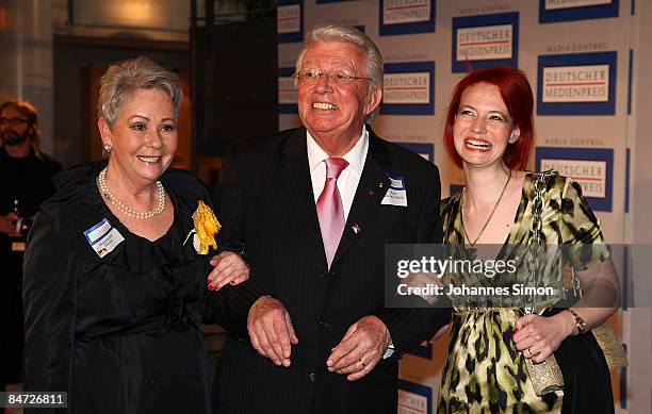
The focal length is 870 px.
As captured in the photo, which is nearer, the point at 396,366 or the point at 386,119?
the point at 396,366

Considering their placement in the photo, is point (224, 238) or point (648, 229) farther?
point (648, 229)

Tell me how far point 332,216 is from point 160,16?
10.4 metres

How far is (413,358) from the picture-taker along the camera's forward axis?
6.03 meters

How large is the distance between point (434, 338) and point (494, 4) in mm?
2825

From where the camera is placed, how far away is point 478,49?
18.0ft

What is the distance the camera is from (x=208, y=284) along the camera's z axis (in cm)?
312

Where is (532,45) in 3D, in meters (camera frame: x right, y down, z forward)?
(1.23, -0.96, 5.17)

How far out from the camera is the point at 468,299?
318 cm

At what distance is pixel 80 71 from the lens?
14.1 metres

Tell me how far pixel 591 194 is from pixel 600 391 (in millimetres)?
2000

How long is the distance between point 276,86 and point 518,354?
5.54m

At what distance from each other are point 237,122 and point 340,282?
18.9 feet

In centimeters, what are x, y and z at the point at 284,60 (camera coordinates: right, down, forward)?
(-34, -121, 717)

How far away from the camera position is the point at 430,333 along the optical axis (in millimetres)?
3168

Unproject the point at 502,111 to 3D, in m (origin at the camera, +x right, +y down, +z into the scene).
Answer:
(0.63, -0.34, 3.11)

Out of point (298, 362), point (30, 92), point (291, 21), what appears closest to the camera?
point (298, 362)

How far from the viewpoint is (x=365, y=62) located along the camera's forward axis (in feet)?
10.4

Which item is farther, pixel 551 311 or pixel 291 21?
pixel 291 21

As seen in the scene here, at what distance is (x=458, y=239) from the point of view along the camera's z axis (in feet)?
10.6

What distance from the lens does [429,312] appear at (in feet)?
10.3

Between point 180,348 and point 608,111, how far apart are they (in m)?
2.89

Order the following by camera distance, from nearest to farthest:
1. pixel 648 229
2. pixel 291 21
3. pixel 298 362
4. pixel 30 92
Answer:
pixel 298 362 < pixel 648 229 < pixel 291 21 < pixel 30 92
